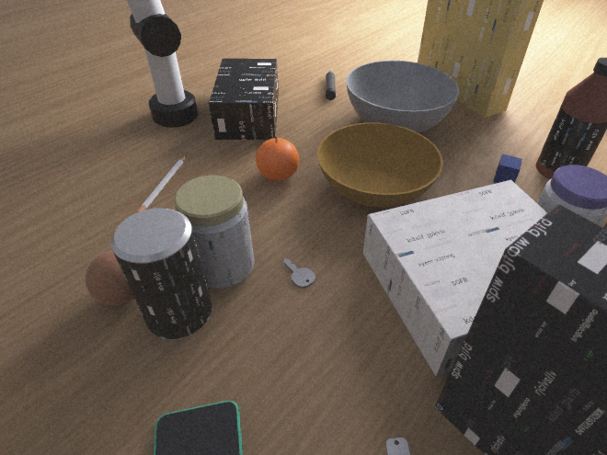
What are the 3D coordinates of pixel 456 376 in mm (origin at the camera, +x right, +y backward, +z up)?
(121, -337, -118)

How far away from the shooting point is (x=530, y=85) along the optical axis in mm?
848

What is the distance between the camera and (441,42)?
787 millimetres

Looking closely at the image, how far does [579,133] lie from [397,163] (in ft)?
0.81

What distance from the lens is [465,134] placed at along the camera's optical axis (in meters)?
0.72

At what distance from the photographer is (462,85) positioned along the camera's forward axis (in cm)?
77.7

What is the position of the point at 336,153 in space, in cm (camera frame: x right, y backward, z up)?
(4.8, -62.8, 10.8)

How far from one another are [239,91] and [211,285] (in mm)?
345

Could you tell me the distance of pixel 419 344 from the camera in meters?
0.42

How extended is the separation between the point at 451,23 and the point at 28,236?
0.73 metres

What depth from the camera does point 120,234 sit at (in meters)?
0.38

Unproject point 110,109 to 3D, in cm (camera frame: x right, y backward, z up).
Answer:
(-33.1, -77.7, 20.3)

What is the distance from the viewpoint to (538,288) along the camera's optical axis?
236 mm

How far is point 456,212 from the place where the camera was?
18.84 inches

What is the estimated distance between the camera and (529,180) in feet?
2.05
